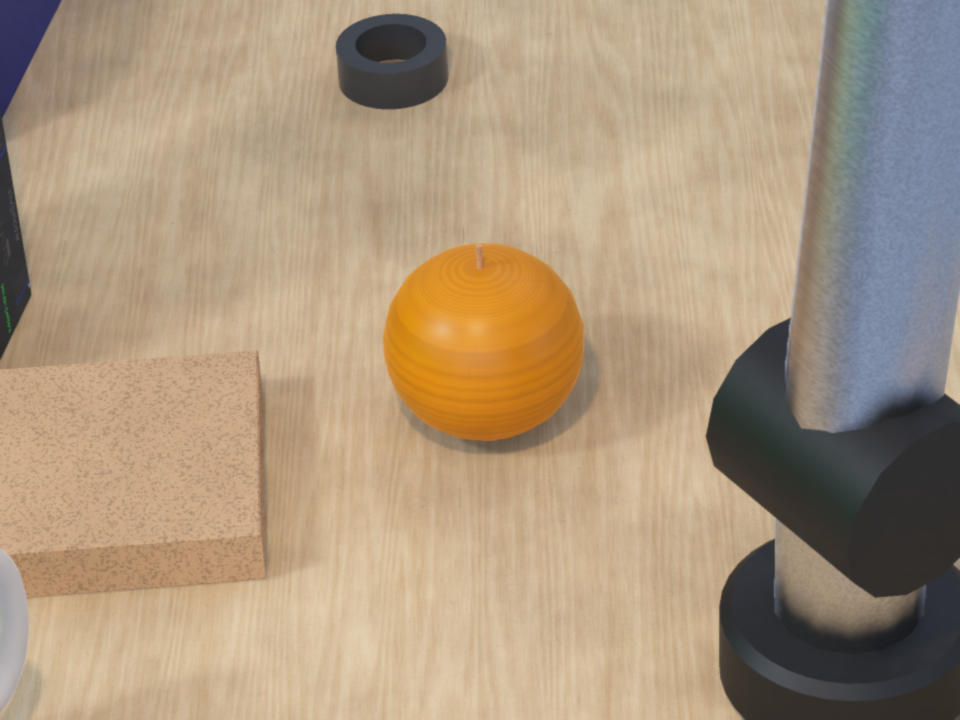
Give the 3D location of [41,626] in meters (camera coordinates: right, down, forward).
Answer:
(-0.159, 0.096, 1.114)

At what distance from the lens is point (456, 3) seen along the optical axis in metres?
1.44

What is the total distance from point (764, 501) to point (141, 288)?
0.36 metres

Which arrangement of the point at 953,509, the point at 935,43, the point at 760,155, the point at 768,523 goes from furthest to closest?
the point at 760,155 > the point at 768,523 > the point at 953,509 > the point at 935,43

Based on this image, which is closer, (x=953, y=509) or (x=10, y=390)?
(x=953, y=509)

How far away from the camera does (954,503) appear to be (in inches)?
39.19

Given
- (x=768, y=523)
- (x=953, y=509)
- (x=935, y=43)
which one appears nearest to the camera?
(x=935, y=43)

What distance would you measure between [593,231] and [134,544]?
0.27m

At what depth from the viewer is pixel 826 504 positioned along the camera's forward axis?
0.98m

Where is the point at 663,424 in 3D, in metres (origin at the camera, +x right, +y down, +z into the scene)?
(0.071, 0.025, 1.188)

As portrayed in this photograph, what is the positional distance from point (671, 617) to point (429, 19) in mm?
418

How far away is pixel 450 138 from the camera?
4.422 ft

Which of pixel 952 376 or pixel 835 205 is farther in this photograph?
pixel 952 376

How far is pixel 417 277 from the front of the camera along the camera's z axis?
3.810ft

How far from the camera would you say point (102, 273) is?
4.202 ft

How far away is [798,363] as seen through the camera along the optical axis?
38.59 inches

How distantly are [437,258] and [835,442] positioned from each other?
238 millimetres

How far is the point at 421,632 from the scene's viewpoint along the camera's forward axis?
1.10 meters

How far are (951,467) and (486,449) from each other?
246 millimetres

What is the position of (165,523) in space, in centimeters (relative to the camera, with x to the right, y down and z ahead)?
(-11.4, 5.9, 112.0)

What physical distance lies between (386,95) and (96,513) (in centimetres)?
31.0

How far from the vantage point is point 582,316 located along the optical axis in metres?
1.24
